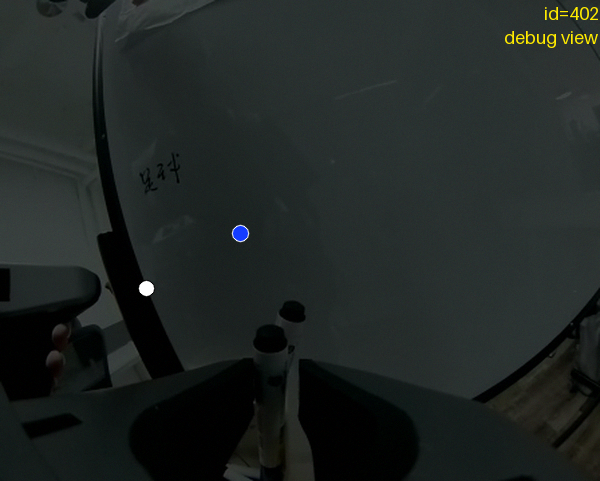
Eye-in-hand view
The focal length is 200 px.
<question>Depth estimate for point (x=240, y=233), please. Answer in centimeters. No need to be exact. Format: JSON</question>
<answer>{"value_cm": 16}</answer>
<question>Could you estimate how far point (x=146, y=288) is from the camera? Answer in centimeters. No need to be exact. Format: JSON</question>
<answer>{"value_cm": 16}</answer>
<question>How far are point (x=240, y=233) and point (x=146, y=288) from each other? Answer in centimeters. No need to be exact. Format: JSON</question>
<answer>{"value_cm": 11}</answer>
